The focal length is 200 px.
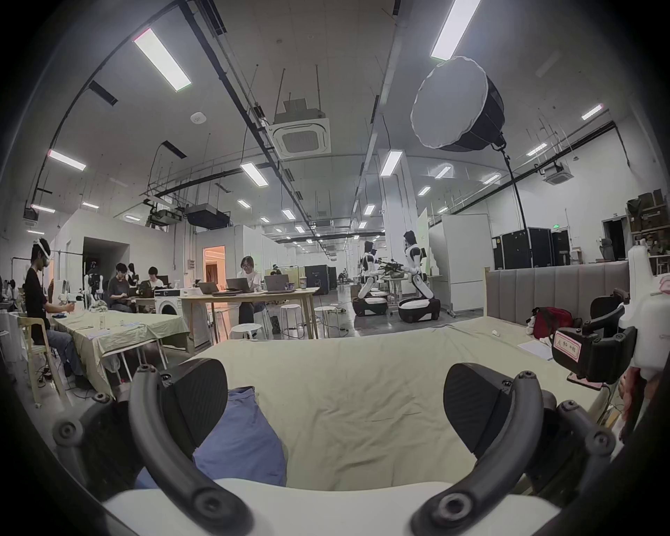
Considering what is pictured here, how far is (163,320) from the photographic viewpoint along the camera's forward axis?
1.408 meters

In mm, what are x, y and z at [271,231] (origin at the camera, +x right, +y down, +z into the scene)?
(-3035, -1758, 8998)

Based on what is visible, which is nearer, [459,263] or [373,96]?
[459,263]

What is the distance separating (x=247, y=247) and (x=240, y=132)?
4202 mm

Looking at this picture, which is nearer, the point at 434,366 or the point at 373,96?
the point at 434,366

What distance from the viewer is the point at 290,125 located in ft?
8.455

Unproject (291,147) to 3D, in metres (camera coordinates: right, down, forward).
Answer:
(-0.799, -2.233, 3.161)

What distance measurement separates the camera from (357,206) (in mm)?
8883

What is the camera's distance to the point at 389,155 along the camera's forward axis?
383.8cm

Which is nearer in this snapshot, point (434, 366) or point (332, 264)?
point (434, 366)

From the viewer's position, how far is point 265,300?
204.6 centimetres

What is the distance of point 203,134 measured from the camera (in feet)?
13.111

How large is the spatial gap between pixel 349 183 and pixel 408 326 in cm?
697.7

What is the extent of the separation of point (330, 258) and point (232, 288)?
674.5 cm

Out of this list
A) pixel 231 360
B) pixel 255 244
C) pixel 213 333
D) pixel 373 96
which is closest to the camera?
pixel 231 360

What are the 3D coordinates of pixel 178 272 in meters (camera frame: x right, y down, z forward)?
(-5.997, 0.142, 6.052)

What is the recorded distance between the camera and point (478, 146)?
1.031 meters

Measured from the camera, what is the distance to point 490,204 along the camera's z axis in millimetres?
6243

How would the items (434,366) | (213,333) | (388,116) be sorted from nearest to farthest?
(434,366) → (213,333) → (388,116)

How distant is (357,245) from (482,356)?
8208mm

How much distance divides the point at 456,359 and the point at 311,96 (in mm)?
5613

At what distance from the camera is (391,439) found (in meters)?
0.354

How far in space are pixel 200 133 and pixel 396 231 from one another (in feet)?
22.216
